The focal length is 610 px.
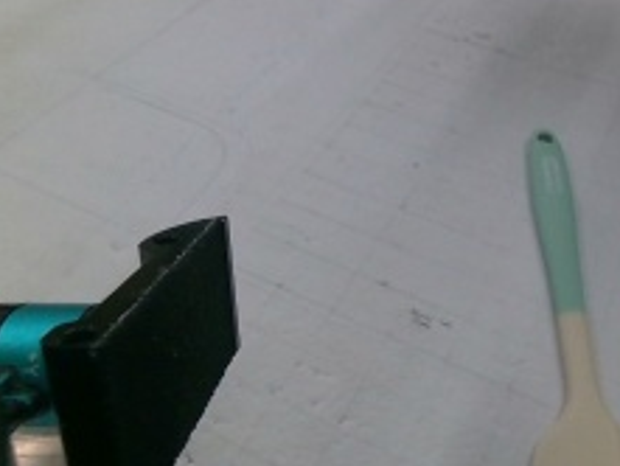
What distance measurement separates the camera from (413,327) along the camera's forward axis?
0.227 meters

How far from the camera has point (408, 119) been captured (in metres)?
0.307

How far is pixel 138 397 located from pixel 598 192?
24.9 cm

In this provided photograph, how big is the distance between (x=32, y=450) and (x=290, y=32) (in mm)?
255

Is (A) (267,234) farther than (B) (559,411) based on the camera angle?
Yes

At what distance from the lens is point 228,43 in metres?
0.357

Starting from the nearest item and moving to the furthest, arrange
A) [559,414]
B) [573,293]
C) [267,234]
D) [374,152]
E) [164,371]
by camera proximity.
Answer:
[164,371] → [559,414] → [573,293] → [267,234] → [374,152]

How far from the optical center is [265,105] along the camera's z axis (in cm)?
31.9

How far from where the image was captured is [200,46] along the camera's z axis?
1.170ft

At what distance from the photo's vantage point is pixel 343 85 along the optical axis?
32.7 cm

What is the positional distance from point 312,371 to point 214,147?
129 mm

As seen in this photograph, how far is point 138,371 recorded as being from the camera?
0.075 m

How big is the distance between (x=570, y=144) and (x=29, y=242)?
248 millimetres

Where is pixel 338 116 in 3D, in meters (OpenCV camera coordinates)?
(0.015, -0.059, 0.311)

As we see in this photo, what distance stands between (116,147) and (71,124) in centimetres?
2.9

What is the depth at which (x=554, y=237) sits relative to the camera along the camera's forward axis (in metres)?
0.251

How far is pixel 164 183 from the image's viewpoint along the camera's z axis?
0.284 meters

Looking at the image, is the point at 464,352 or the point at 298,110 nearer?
the point at 464,352

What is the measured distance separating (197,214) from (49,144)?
0.287 feet

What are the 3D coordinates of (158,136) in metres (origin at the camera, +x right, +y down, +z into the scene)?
(-0.071, -0.047, 0.307)

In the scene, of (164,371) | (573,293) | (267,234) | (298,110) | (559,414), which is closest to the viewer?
(164,371)

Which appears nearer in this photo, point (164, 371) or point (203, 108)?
point (164, 371)

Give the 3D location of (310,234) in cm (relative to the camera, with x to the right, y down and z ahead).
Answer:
(0.1, 0.1, 26.1)
